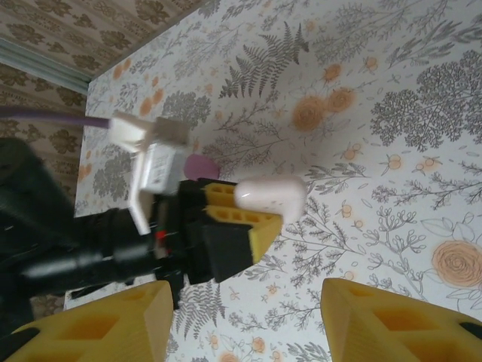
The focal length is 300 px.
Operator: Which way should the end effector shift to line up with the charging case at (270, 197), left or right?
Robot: The charging case? right.
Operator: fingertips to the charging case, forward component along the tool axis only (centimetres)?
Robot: Something like 12.9 cm.
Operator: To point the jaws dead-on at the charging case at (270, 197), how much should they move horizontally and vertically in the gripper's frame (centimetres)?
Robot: It's 2.1 cm to the right and 3.5 cm down in the gripper's frame.
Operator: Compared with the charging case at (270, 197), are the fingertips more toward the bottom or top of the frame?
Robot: The fingertips are closer to the bottom edge than the charging case at (270, 197).
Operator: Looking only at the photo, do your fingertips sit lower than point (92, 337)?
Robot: No.
